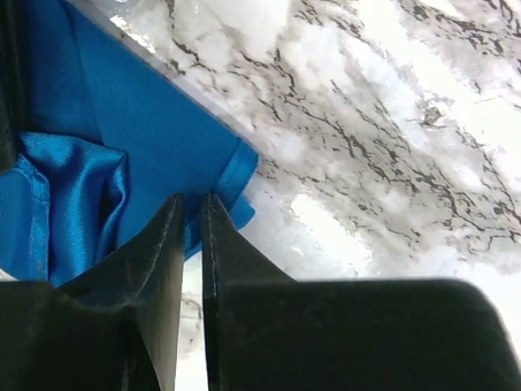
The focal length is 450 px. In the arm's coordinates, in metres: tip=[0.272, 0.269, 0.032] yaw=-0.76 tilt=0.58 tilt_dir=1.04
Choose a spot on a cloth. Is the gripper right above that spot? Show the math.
Cloth: pixel (117, 140)
Where the gripper would land: (196, 196)
Offset right in the picture: about -0.027 m
Offset up in the picture: about 0.020 m
Picture right, in the arm's axes = (cos(yaw), sin(yaw)) = (cos(-0.76), sin(-0.76)) = (0.725, -0.689)
Picture up, in the arm's axes = (-sin(yaw), cos(yaw)) = (0.689, 0.725)
Move = offset right * picture right + offset up * picture up = -0.027 * (0.725, -0.689) + 0.020 * (0.689, 0.725) = (-0.006, 0.033) m
Target = tip + move = (0.272, 0.269) + (-0.006, 0.033) = (0.266, 0.302) m
Distance to move = sqrt((-0.006)^2 + 0.033^2) = 0.034 m
Lined up (within 0.02 m)? 0.034 >= 0.02, so no
